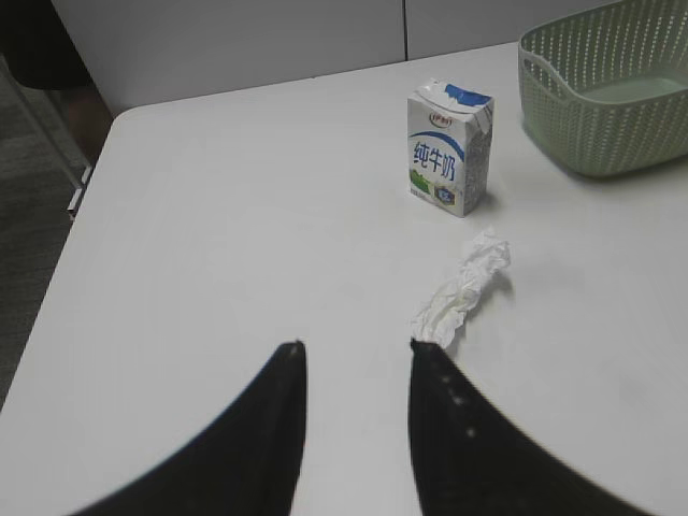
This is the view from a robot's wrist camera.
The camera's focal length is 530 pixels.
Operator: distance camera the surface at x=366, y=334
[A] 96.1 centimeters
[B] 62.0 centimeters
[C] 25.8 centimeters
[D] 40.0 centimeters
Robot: [D]
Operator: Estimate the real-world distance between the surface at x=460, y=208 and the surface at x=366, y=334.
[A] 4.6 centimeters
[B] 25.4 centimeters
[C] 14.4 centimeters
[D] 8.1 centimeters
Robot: [C]
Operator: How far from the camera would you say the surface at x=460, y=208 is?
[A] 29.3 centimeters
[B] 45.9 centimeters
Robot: [B]
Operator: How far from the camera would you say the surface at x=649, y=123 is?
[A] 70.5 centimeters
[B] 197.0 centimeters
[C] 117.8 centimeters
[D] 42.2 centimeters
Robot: [D]
